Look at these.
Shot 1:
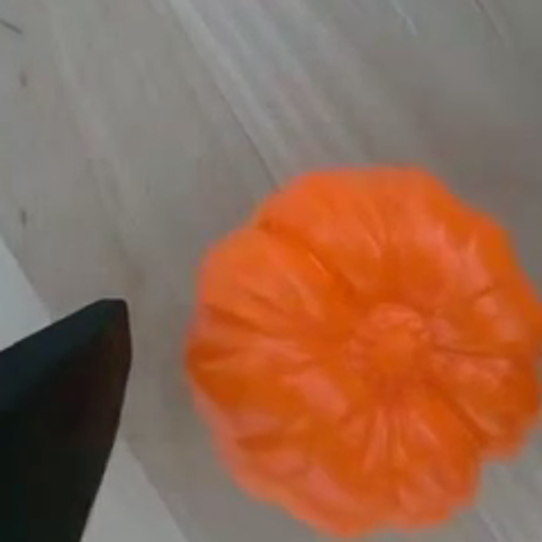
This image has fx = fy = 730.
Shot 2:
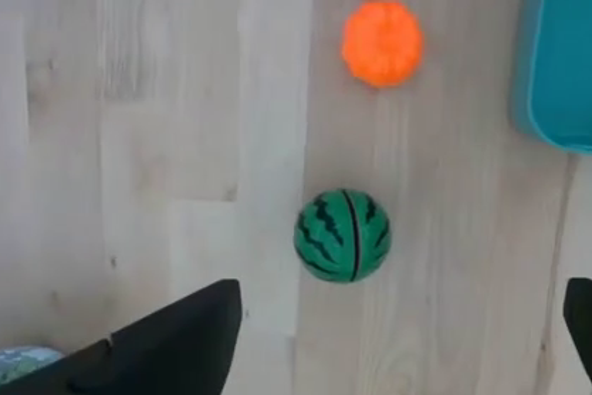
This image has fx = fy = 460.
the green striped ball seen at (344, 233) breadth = 59 millimetres
